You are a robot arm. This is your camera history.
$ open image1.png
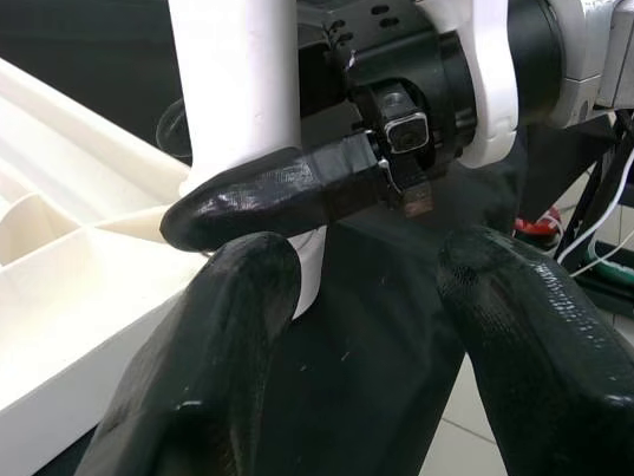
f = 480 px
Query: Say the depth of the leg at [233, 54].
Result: 13.4 cm
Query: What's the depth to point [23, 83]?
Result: 27.7 cm
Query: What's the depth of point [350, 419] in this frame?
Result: 17.1 cm
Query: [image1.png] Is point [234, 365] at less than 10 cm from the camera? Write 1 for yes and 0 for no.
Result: 1
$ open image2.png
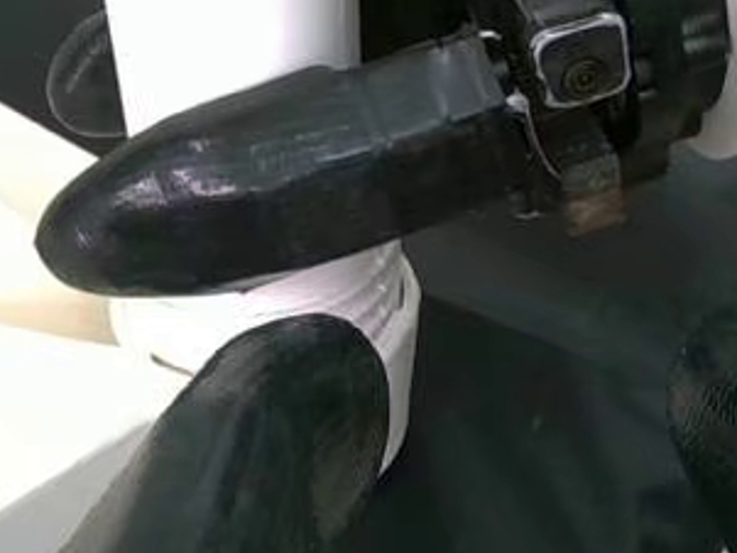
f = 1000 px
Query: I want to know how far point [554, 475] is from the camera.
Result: 20.1 cm
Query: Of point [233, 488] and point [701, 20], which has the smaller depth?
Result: point [233, 488]
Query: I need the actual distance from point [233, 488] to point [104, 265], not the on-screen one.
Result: 7.7 cm
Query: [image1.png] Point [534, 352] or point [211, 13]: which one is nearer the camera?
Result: point [534, 352]
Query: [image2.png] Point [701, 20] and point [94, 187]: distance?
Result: 8.4 cm
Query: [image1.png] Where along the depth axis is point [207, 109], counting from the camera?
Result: 14.4 cm
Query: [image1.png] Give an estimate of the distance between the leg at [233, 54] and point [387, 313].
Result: 12.3 cm
